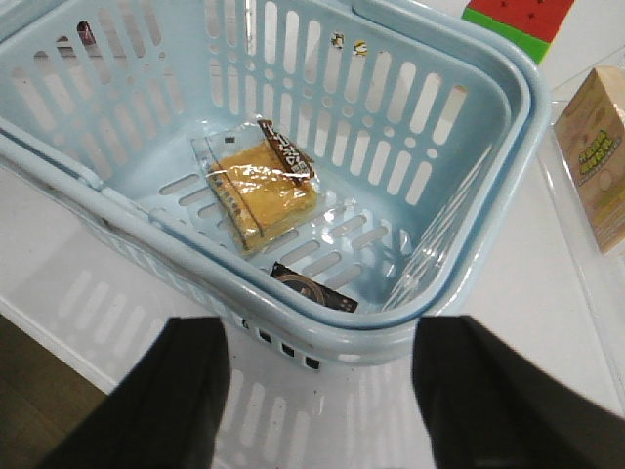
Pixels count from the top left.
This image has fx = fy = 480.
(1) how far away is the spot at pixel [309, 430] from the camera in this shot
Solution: ~34.9 cm
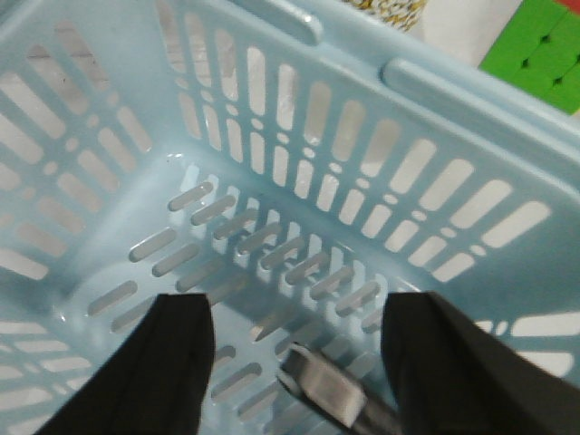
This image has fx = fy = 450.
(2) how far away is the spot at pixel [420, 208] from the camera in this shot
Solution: ~25.6 cm
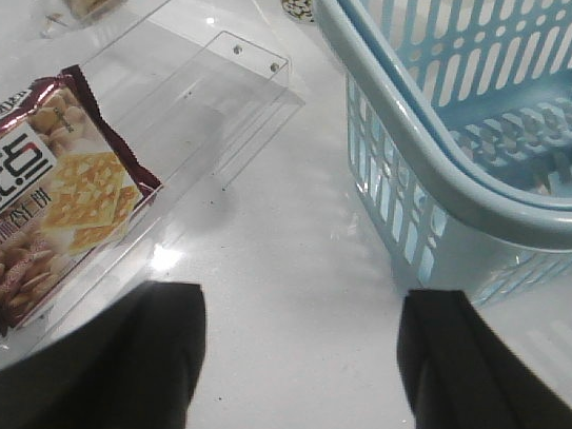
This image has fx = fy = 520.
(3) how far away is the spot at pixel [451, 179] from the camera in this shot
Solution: ~21.4 cm
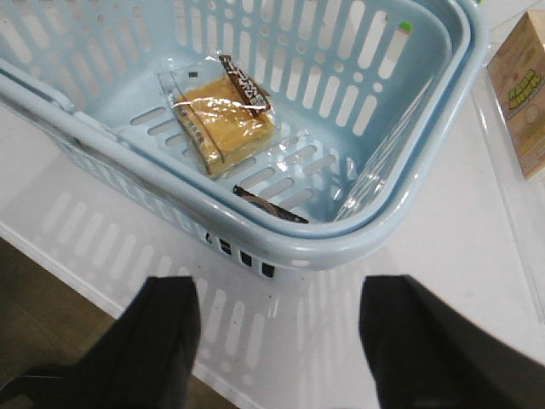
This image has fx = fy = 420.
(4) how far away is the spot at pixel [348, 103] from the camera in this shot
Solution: ~38.8 cm
